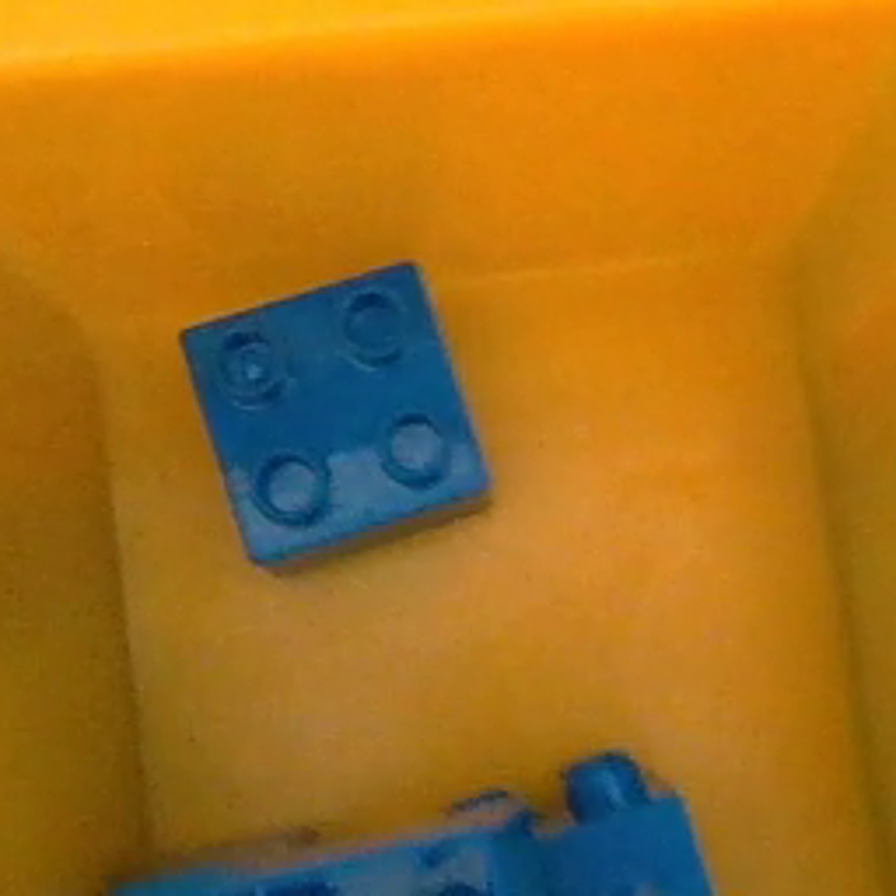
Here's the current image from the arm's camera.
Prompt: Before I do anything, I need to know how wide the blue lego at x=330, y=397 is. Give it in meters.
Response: 0.031 meters, roughly.

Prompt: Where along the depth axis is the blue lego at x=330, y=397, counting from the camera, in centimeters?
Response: Looks like 17.1 centimeters.

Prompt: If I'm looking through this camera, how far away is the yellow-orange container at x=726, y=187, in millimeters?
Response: The depth is 169 millimeters.

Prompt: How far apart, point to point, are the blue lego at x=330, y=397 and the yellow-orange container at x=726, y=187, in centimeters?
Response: They're about 5.5 centimeters apart.

